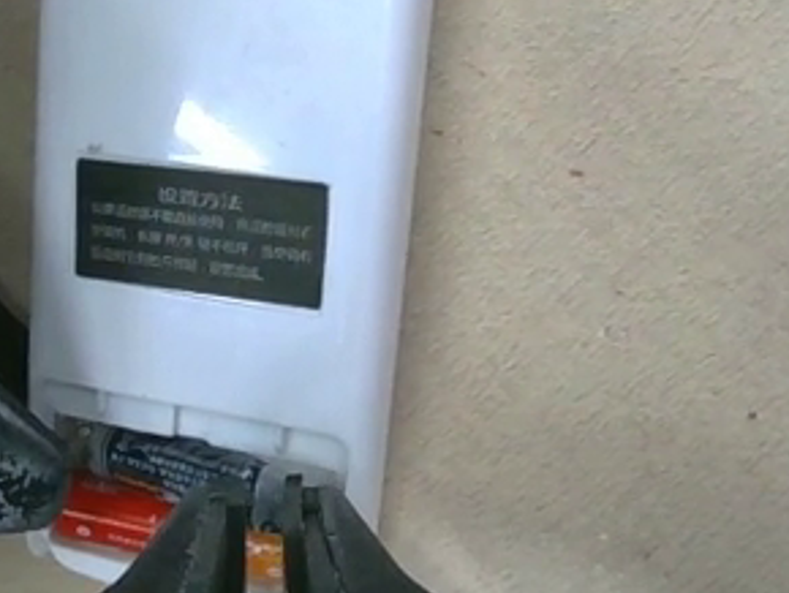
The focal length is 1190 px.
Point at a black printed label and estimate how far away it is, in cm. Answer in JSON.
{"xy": [205, 232], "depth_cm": 16.0}
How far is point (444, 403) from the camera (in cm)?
17.3
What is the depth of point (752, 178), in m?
0.15
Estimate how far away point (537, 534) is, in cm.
17.2
